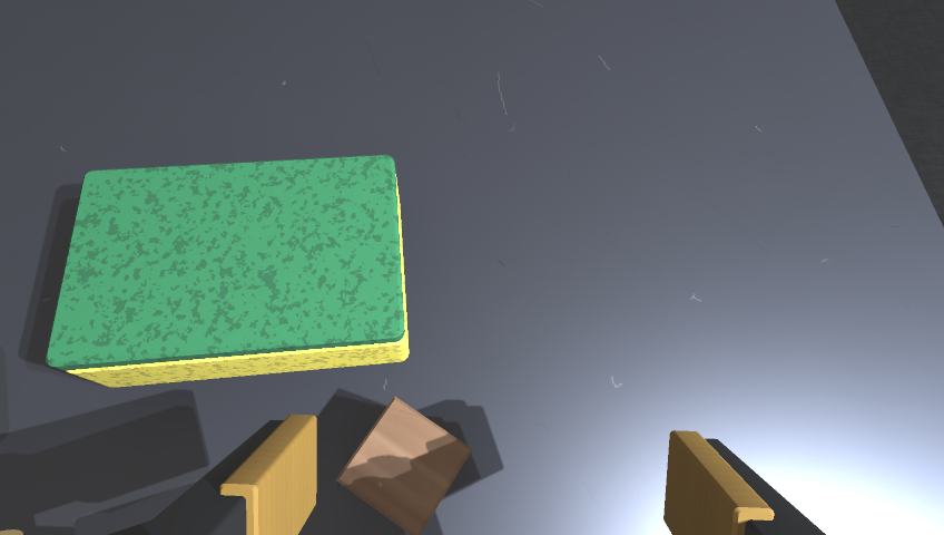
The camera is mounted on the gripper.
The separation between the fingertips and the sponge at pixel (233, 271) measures 8.5 centimetres.
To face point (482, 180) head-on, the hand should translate 0.2 centimetres left and 6.1 centimetres up.
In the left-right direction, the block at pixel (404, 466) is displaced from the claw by 2.0 centimetres left.
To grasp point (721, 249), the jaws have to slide right.
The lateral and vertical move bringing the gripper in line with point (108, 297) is 9.7 centimetres left and 2.8 centimetres up.
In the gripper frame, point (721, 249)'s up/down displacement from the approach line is 3.7 centimetres up.
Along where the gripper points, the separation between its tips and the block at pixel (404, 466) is 2.3 centimetres.
